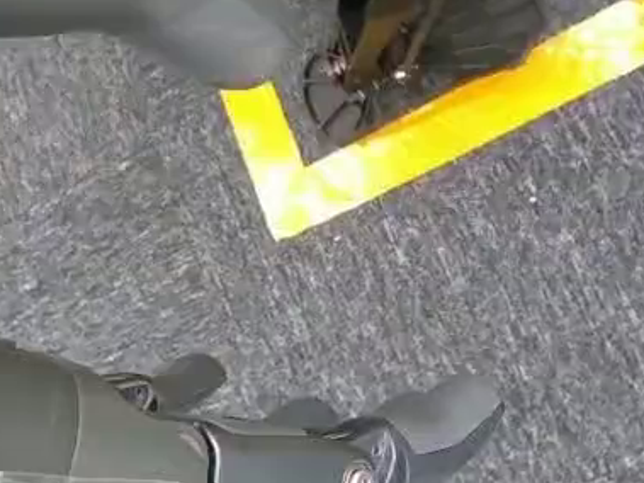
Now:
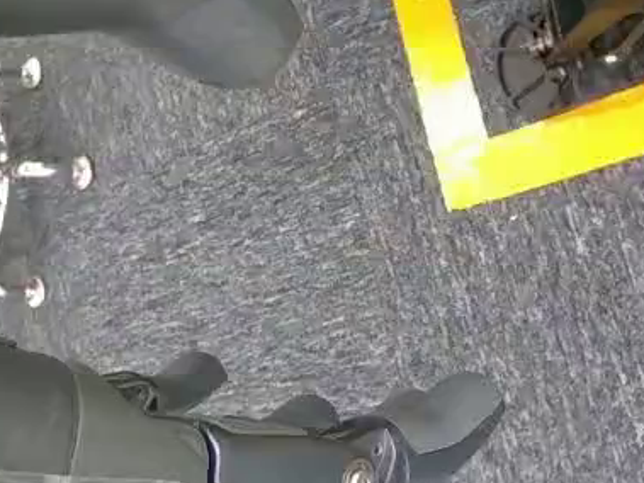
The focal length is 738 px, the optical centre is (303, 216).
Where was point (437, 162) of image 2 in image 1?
[260, 196]
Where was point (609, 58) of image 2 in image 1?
[398, 75]
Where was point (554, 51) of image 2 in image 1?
[348, 72]
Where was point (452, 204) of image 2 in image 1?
[279, 234]
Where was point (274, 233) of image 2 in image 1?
[109, 289]
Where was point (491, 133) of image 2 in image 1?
[307, 161]
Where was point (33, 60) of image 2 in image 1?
out of view
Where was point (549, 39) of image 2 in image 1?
[343, 62]
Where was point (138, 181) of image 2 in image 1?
out of view
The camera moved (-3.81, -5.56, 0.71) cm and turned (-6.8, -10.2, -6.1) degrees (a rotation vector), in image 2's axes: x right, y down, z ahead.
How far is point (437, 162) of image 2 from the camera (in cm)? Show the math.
In image 1: (260, 196)
Lens distortion: small
With the camera's turn undone = (260, 196) rotated by (6.8, 10.2, 6.1) degrees = (399, 110)
Parallax in y = 110 - 162 = -52 px
Pixels from centre = 110 - 216 = -106 px
Depth = (focal length · move down - pixels from centre · move ahead) / parallax = (738 · (-5.56) - (-106) · 0.71) / (-52) = (-4103.28 - (-75.26)) / (-52) = -4028.02 / (-52) = 77.5 cm
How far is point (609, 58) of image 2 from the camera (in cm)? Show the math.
In image 1: (398, 75)
Lens distortion: small
With the camera's turn undone = (398, 75) rotated by (6.8, 10.2, 6.1) degrees = (562, -7)
Parallax in y = -7 - 58 = -65 px
Pixels from centre = -7 - 216 = -223 px
Depth = (focal length · move down - pixels from centre · move ahead) / parallax = (738 · (-5.56) - (-223) · 0.71) / (-65) = (-4103.28 - (-158.33)) / (-65) = -3944.95 / (-65) = 60.7 cm
